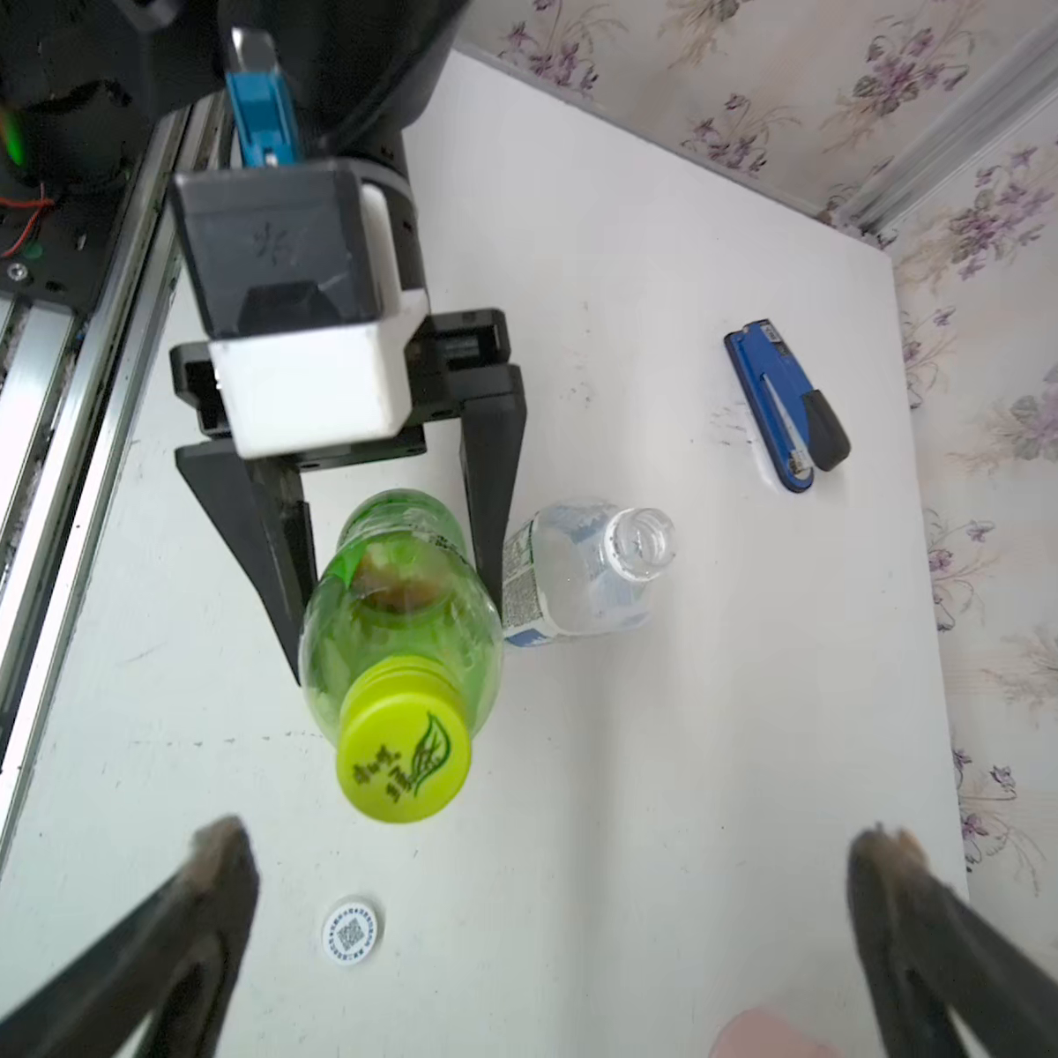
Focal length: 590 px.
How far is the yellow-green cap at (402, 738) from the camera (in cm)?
12.3
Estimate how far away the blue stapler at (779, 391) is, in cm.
52.0
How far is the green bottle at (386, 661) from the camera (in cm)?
16.0
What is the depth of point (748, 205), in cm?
64.5
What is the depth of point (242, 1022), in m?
0.313
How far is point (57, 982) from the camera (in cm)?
6.5
